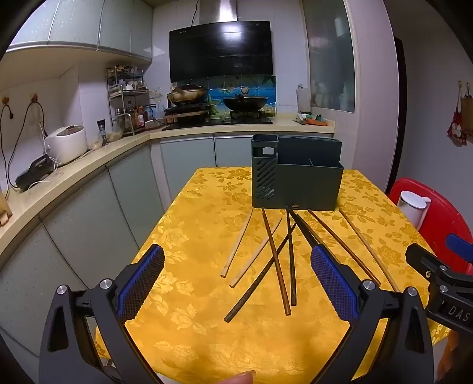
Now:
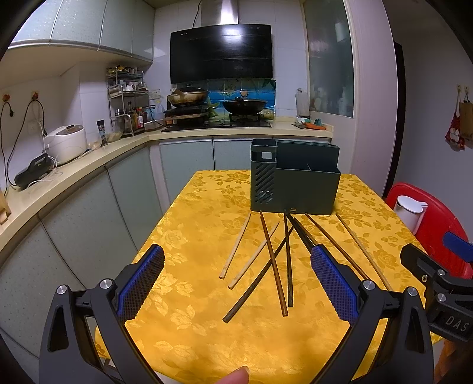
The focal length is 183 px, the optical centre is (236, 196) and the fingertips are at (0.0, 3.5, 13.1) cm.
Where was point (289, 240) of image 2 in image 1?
[292, 237]
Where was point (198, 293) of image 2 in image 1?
[198, 292]
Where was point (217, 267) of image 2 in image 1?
[218, 265]
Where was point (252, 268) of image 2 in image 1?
[253, 266]
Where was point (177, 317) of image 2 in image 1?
[177, 317]
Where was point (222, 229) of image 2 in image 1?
[223, 226]
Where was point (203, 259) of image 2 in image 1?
[204, 257]
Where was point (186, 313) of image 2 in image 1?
[187, 312]
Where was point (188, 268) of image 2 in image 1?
[189, 266]
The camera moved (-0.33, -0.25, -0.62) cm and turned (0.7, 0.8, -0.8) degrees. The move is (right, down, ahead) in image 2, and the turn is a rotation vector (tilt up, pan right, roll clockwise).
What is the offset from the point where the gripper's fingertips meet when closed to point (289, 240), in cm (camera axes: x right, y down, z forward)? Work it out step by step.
Same point in image 1: (292, 237)
Lens distortion: small
Without the rotation = (292, 237) rotated by (-0.7, -0.8, 0.8) degrees = (289, 240)
Disparity in x = 289 - 289 = 0 px, too small to triangulate
Depth ≈ 34.6 cm
Right of the camera ≈ 10.7 cm
Down from the camera ≈ 8.9 cm
Offset = (right, down, depth) - fingertips = (10.7, 8.9, 34.6) - (0.0, 3.5, 13.1) = (10.7, 5.4, 21.5) cm
Between the fingers? no
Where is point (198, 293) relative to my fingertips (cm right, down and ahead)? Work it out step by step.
Same point in image 1: (198, 292)
Lens distortion: too large to triangulate
Depth ≈ 24.6 cm
Right of the camera ≈ -5.8 cm
Down from the camera ≈ 14.9 cm
Offset = (right, down, depth) - fingertips = (-5.8, 14.9, 24.6) - (0.0, 3.5, 13.1) = (-5.8, 11.4, 11.5) cm
Between the fingers? no
